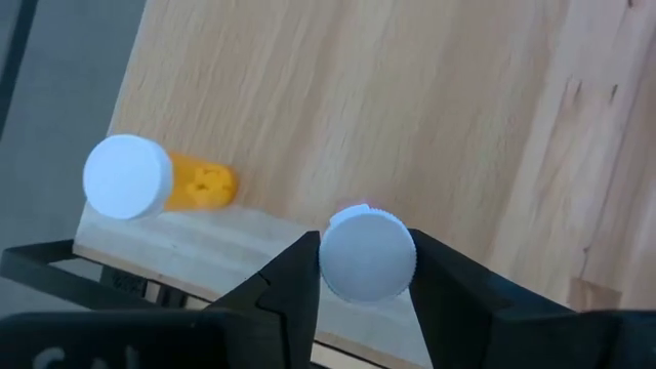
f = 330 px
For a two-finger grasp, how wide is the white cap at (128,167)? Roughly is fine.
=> 3 centimeters
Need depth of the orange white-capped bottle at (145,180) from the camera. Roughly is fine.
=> 10 centimeters
